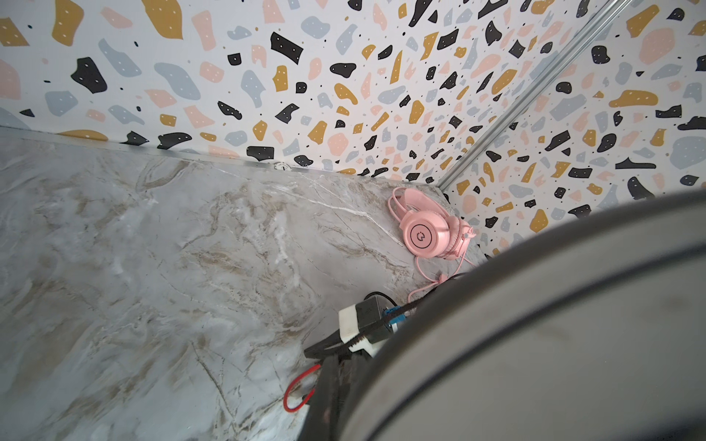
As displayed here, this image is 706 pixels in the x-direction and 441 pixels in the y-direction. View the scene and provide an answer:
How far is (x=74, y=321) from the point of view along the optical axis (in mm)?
248

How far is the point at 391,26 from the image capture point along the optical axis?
43.0 cm

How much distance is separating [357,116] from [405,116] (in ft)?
0.44

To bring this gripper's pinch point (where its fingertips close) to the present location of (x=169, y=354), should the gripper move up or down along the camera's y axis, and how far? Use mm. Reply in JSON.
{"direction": "down", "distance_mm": 74}

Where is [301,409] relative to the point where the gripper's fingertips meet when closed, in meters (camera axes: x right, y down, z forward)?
(-0.056, 0.151, 0.208)

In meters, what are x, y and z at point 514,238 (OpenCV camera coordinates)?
(0.513, 0.020, 0.766)

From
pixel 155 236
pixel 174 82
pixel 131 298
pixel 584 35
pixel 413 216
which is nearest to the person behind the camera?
pixel 131 298

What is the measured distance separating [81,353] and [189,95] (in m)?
0.34

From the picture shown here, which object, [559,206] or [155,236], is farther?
[559,206]

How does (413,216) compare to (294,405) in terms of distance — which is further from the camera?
(413,216)

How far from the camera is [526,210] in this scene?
740 millimetres

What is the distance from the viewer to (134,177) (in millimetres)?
359

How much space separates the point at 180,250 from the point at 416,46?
524mm

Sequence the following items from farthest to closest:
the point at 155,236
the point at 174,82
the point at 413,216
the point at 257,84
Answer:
the point at 413,216, the point at 257,84, the point at 174,82, the point at 155,236

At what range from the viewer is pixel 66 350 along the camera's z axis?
0.23 m

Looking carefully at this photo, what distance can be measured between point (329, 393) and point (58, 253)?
0.37 metres

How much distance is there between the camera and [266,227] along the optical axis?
16.71 inches

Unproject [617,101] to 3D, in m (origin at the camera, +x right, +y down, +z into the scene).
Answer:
(0.640, -0.292, 0.592)

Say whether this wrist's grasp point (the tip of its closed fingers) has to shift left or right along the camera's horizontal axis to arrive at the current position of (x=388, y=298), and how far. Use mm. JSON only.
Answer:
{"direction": "right", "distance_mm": 76}

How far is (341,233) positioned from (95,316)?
14.18 inches

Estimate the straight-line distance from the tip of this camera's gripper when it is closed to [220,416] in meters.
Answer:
0.25

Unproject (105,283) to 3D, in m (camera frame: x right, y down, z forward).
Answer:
(-0.271, 0.053, 0.276)

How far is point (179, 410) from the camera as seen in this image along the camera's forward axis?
0.818 ft

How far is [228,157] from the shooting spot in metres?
0.49

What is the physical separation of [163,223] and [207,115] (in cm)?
19.1

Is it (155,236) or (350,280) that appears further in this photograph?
(350,280)

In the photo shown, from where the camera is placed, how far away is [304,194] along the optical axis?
1.704 feet
